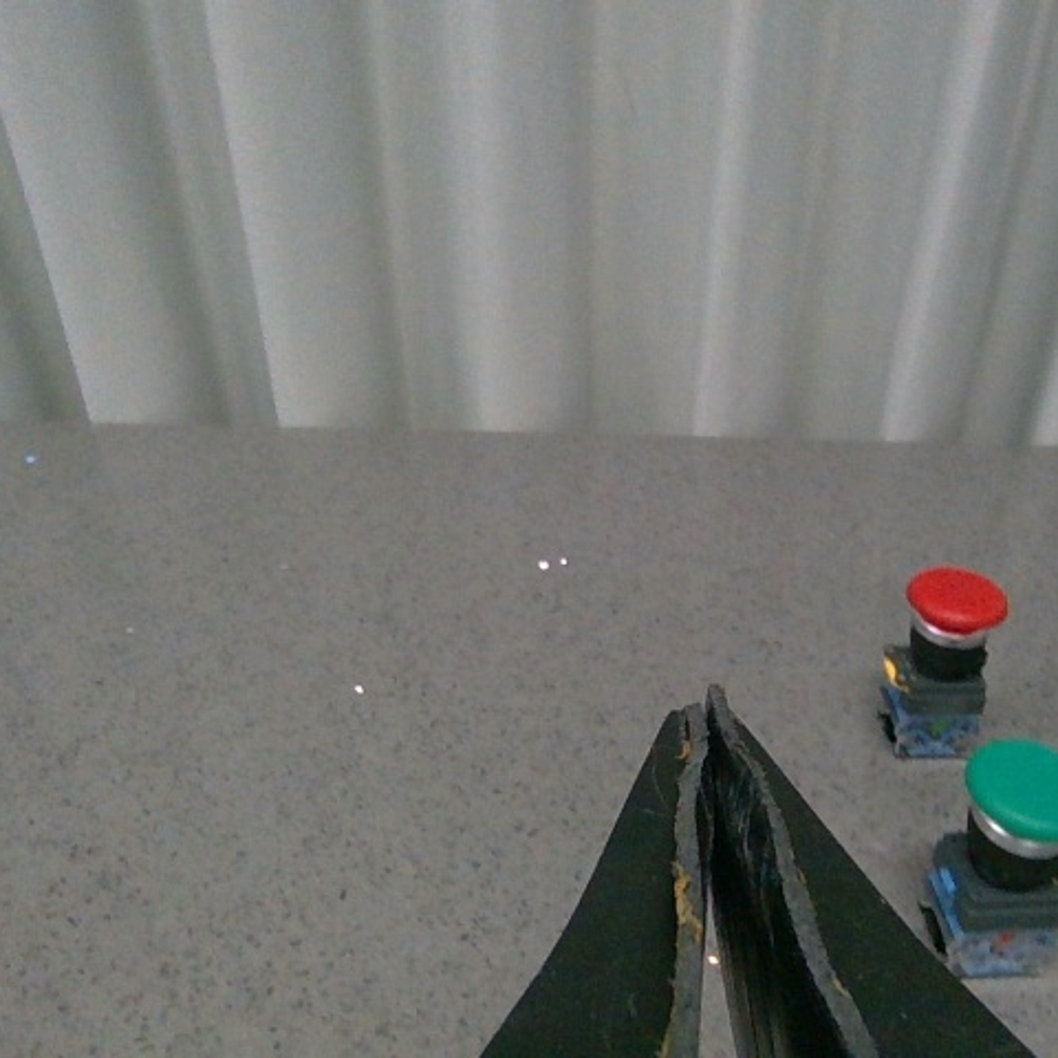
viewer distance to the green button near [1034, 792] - 9.9 inches
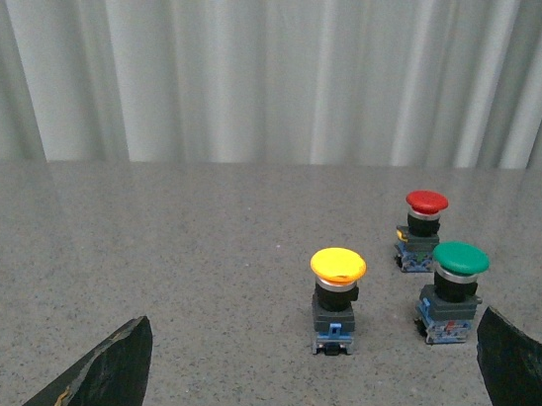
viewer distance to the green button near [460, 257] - 11.0 inches
